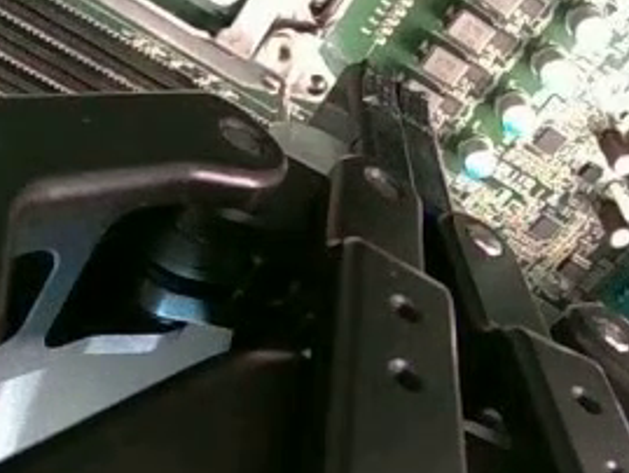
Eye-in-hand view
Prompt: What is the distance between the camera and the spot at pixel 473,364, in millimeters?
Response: 112 mm

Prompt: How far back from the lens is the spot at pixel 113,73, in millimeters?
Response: 235 mm

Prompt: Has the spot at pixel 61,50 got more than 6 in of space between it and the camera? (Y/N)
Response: Y

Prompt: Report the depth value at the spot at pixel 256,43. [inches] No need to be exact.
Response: 9 in

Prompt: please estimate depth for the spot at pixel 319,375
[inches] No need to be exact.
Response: 3 in

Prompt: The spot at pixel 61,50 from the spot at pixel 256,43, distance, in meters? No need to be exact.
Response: 0.05 m

